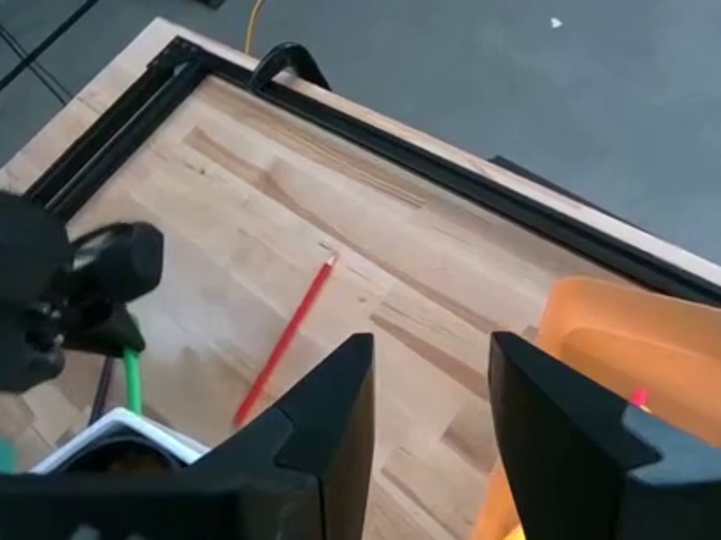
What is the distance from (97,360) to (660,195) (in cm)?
128.1

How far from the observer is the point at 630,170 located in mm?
1395

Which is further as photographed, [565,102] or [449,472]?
[565,102]

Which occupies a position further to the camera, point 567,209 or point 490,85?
point 490,85

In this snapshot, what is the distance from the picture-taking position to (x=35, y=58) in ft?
8.717

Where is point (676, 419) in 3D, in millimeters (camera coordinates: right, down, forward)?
(218, 104, 383)

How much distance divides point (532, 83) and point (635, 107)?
299 mm

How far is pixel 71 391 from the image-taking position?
1.862 feet

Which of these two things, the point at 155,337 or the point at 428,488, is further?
the point at 155,337

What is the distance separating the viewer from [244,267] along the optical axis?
0.569 m

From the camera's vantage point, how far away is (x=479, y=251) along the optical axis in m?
0.493

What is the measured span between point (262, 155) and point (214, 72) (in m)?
0.170

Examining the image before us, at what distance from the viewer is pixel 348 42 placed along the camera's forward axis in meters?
1.966

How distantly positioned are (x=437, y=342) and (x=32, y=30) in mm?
3114

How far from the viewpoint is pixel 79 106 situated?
0.787 metres

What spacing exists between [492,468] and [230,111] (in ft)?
1.647

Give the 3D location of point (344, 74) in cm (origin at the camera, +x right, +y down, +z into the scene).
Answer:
(-5.1, -65.8, 189.8)

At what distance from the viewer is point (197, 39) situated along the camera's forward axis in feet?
2.460

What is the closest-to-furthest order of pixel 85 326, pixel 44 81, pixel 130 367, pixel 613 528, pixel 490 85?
pixel 613 528 < pixel 85 326 < pixel 130 367 < pixel 490 85 < pixel 44 81

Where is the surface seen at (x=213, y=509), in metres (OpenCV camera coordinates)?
(-0.009, 0.015, 0.035)

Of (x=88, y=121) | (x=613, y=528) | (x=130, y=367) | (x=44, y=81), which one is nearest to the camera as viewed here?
(x=613, y=528)

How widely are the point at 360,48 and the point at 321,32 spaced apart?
20.7cm

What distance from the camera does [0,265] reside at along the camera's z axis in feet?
1.082
